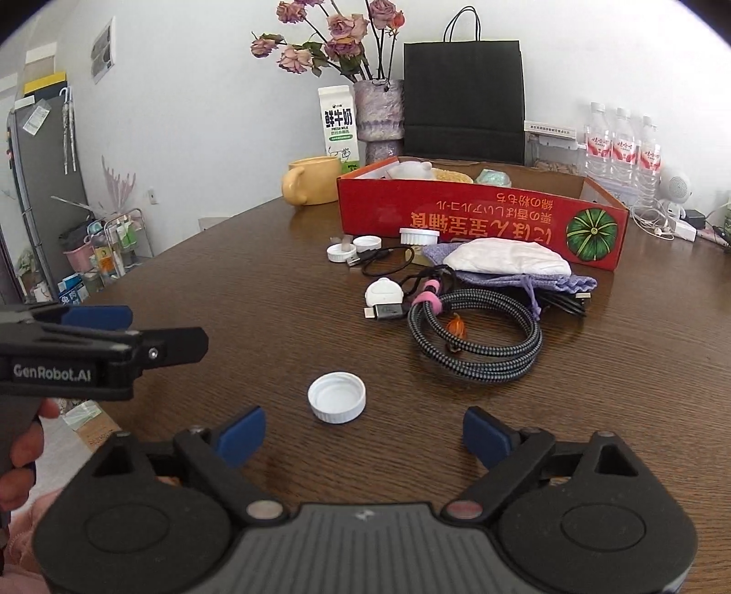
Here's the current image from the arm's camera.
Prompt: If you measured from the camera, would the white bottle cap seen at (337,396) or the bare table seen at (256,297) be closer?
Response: white bottle cap

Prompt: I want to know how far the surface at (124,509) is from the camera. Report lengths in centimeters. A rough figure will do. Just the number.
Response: 5

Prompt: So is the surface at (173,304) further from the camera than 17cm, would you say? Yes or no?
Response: yes

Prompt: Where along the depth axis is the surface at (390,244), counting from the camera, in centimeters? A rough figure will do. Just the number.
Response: 37

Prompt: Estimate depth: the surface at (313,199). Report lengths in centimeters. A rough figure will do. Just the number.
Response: 55

